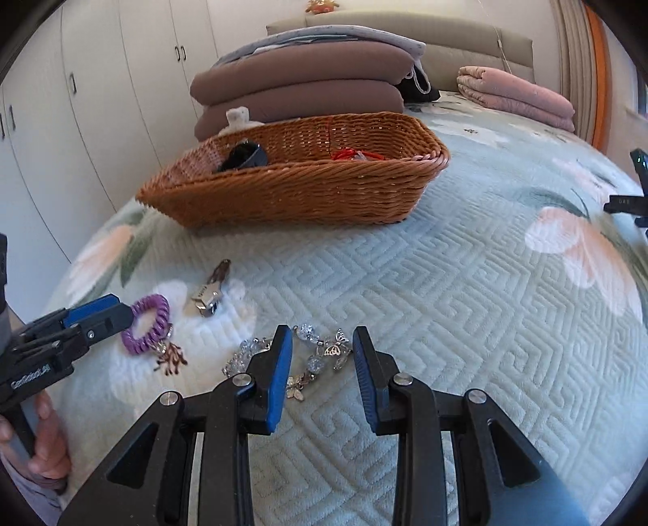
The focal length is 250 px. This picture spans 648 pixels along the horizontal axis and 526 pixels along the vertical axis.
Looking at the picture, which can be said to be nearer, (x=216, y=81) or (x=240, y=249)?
(x=240, y=249)

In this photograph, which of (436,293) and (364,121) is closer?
(436,293)

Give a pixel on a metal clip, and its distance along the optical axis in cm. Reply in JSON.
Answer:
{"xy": [208, 293], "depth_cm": 16.3}

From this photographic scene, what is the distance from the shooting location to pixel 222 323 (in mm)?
152

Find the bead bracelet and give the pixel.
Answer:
(307, 356)

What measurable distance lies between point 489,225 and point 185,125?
1.76 metres

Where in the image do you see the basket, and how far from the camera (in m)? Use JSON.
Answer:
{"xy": [299, 194], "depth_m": 0.176}

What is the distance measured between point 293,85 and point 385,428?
0.71m

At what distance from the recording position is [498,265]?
15.1 cm

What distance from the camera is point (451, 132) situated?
0.40m

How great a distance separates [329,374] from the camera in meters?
0.12

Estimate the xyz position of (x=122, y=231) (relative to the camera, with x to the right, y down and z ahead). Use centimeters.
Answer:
(-31.6, -6.0, 29.4)

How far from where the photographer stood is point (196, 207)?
19.6 cm

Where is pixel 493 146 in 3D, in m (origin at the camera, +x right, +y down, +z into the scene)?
(0.318, -0.229, 0.342)

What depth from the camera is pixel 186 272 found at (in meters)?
0.19

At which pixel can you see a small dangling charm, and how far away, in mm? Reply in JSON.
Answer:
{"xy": [172, 357], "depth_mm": 134}

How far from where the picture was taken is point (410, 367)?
0.11 m

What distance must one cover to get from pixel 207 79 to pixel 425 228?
0.73 meters

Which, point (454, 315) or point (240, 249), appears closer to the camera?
point (454, 315)

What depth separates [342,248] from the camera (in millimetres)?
185

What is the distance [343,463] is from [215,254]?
0.19 meters

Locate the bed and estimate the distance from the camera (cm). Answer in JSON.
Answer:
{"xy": [465, 307], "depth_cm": 13.3}
